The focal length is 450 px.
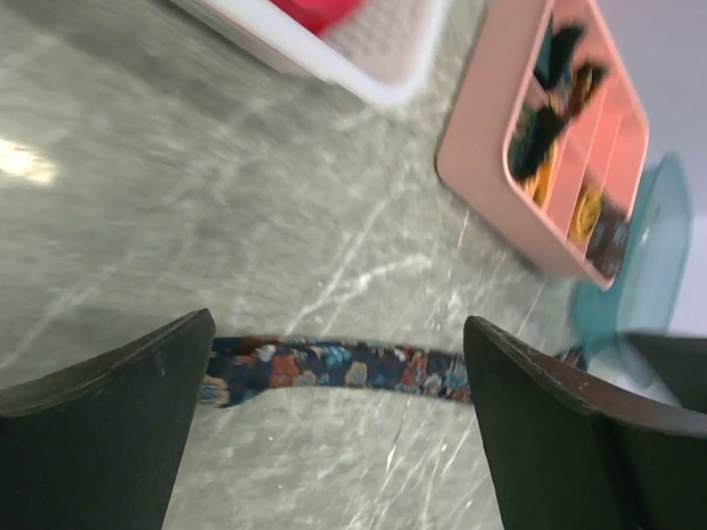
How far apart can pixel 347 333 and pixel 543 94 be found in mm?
292

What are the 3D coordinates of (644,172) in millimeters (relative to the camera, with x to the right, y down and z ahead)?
(452, -144, 686)

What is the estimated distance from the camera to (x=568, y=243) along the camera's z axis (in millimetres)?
467

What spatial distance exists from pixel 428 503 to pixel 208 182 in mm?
414

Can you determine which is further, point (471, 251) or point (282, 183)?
point (471, 251)

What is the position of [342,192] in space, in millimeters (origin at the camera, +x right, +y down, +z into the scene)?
(-9, -60, 369)

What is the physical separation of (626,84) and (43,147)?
595 millimetres

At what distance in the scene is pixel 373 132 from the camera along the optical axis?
38.6cm

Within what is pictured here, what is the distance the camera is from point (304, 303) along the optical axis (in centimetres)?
35.3

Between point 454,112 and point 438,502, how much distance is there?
1.395 ft

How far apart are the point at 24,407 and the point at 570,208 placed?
53.1 cm

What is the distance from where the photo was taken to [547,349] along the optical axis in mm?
644

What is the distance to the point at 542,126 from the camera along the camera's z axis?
0.398 metres

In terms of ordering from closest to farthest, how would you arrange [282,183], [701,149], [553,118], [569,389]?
1. [569,389]
2. [282,183]
3. [553,118]
4. [701,149]

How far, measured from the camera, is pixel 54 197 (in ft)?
0.784

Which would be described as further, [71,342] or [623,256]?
[623,256]

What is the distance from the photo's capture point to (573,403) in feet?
0.255

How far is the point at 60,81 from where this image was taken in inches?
9.31

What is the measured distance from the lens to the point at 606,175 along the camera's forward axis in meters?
0.558

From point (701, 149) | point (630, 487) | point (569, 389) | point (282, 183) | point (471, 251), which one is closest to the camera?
point (630, 487)

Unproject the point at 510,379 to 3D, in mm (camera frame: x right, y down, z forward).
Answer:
(37, 27, 104)

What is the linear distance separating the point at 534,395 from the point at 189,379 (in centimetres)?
9.4

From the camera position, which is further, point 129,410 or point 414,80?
point 414,80
